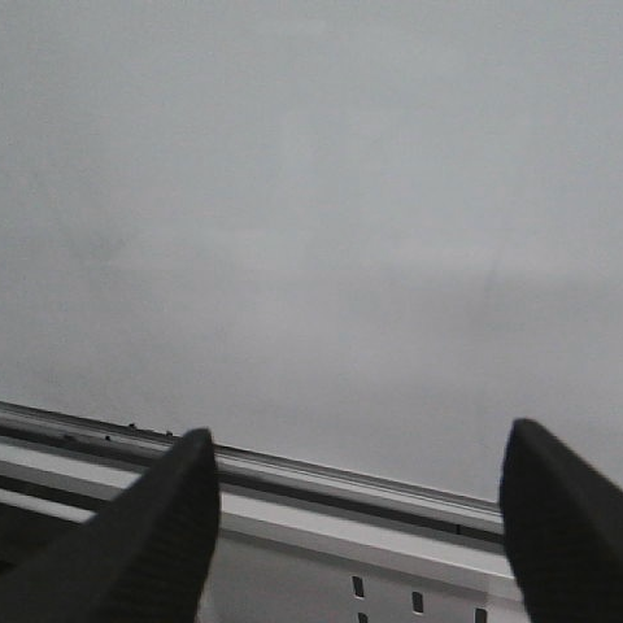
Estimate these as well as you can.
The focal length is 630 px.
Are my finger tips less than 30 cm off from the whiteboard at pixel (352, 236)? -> Yes
